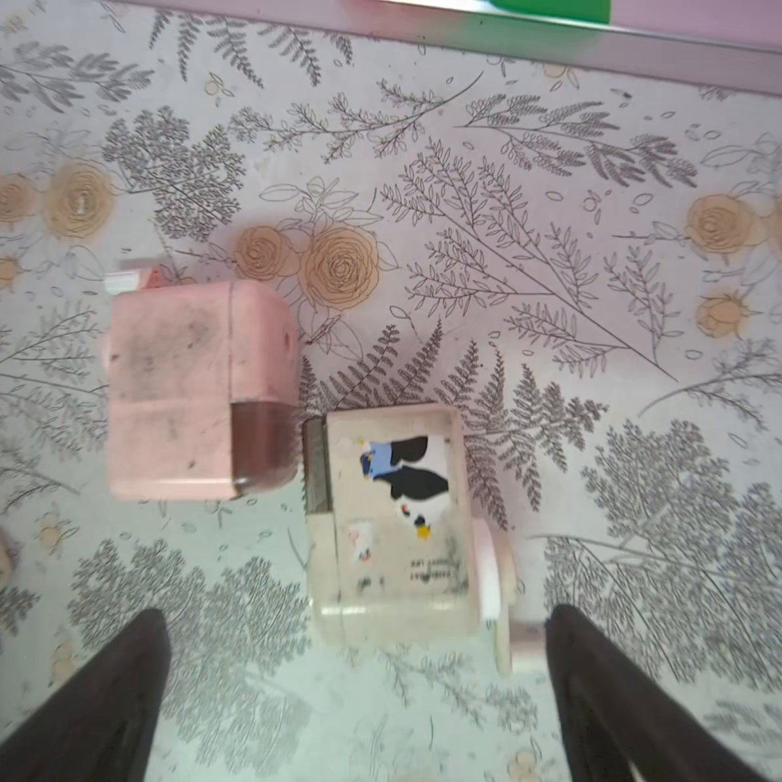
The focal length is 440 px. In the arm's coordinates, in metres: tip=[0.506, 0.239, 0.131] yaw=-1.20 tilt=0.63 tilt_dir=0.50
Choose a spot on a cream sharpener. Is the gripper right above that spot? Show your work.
Cream sharpener: at (386, 526)
Where the gripper would land: (374, 568)
Offset right in the image ≈ 0.005 m
Offset up in the image ≈ 0.014 m
Image right, in the arm's axes = (cos(yaw), sin(yaw)) = (cos(-1.20), sin(-1.20)) = (0.362, -0.932)
Image up, in the arm's axes = (-sin(yaw), cos(yaw)) = (0.932, 0.362)
Move = offset right × image right + offset up × image up = 0.005 × (0.362, -0.932) + 0.014 × (0.932, 0.362) = (0.015, 0.000) m
Target = tip + move = (0.506, 0.239) + (0.015, 0.000) = (0.521, 0.239) m
Distance to move = √(0.015² + 0.000²) = 0.015 m
Lined up (within 0.02 m)? 0.015 < 0.02, so yes
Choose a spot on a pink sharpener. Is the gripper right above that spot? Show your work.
Pink sharpener: at (196, 395)
Where the gripper would land: (374, 568)
Offset right in the image ≈ -0.065 m
Offset up in the image ≈ 0.057 m
Image right, in the arm's axes = (cos(yaw), sin(yaw)) = (cos(-1.20), sin(-1.20)) = (0.362, -0.932)
Image up, in the arm's axes = (-sin(yaw), cos(yaw)) = (0.932, 0.362)
Move = offset right × image right + offset up × image up = -0.065 × (0.362, -0.932) + 0.057 × (0.932, 0.362) = (0.030, 0.081) m
Target = tip + move = (0.506, 0.239) + (0.030, 0.081) = (0.536, 0.320) m
Distance to move = √(0.030² + 0.081²) = 0.086 m
Lined up (within 0.02 m)? 0.086 ≥ 0.02, so no
